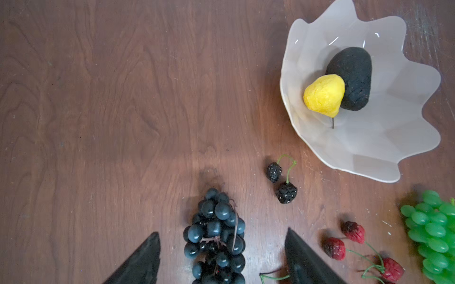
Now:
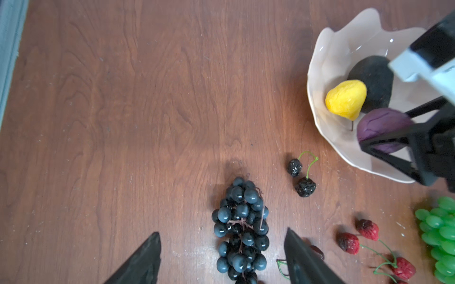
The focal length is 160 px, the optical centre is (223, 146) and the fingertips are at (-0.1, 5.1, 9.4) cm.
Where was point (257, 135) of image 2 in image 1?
[233, 139]
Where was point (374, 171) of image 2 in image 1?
[356, 171]
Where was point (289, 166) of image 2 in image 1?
[268, 171]
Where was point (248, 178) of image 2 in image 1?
[223, 188]
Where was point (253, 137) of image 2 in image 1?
[229, 141]
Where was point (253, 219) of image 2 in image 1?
[226, 236]
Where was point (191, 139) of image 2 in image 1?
[159, 148]
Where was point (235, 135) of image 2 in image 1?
[208, 141]
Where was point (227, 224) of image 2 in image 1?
[199, 243]
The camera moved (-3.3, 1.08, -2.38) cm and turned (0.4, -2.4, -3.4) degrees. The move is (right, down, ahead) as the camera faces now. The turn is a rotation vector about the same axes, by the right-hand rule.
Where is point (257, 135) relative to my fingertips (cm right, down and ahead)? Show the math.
Match in image 1: (233, 139)
Lens distortion: small
With the camera's turn undone = (233, 139) rotated by (-0.4, 2.4, 3.4) degrees = (240, 141)
Disparity in x = 240 - 257 = -17 px
Pixels from centre = 240 - 223 = 17 px
Depth = (focal length × move right - pixels from centre × move ahead) / disparity = (160 × (-3.3) - 17 × (-2.38)) / (-17) = (-528 - (-40.46)) / (-17) = -487.54 / (-17) = 28.7 cm
Right of the camera = (x - centre x) × depth / focal length = (257 - 223) × 28.7 / 160 = 6.1 cm
Down from the camera = (y - centre y) × depth / focal length = (135 - 146) × 28.7 / 160 = -2.0 cm
Offset = (right, down, depth) - fingertips = (6.1, -2.0, 28.7) - (-0.1, 5.1, 9.4) = (6.2, -7.1, 19.3) cm
If I closed now, would that point be between the fingertips? no
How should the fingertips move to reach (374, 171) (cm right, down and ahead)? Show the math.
Match in image 1: (356, 171)
Lens distortion: small, but non-square pixels can throw off triangulation
Estimated depth ≈ 23.6 cm
Right of the camera ≈ 22.3 cm
Down from the camera ≈ 3.3 cm
Offset = (right, down, depth) - fingertips = (22.3, 3.3, 23.6) - (-0.1, 5.1, 9.4) = (22.4, -1.8, 14.2) cm
If I closed now, would that point be between the fingertips? no
